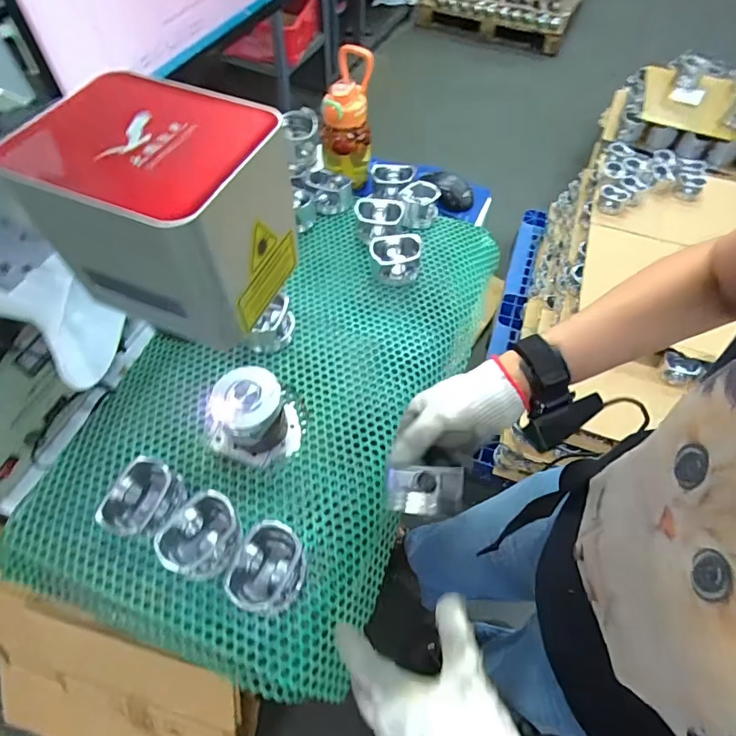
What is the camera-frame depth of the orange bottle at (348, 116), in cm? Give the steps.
Edge pixels: (359, 45), (353, 187)
True span across the line of sight ≈ 24.3 cm
Span in the image = √((359 − 353)² + (187 − 45)²) = 142 px
Focal length ≈ 440 px
Depth = focal length × true span ÷ span in the image = 440 × 24.3 ÷ 142 = 75.3 cm
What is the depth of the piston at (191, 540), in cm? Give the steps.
Edge pixels: (230, 502), (167, 570)
True span across the line of sight ≈ 9.3 cm
Span in the image = √((230 − 167)² + (570 − 502)²) = 93 px
Depth = focal length × true span ÷ span in the image = 440 × 9.3 ÷ 93 = 44.0 cm
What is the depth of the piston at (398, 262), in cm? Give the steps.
Edge pixels: (369, 256), (421, 256)
True span across the line of sight ≈ 8.0 cm
Span in the image = 421 − 369 = 52 px
Depth = focal length × true span ÷ span in the image = 440 × 8.0 ÷ 52 = 67.7 cm
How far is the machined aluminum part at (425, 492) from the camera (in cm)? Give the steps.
Edge pixels: (387, 491), (462, 491)
True span across the line of sight ≈ 6.8 cm
Span in the image = 462 − 387 = 75 px
Depth = focal length × true span ÷ span in the image = 440 × 6.8 ÷ 75 = 39.9 cm
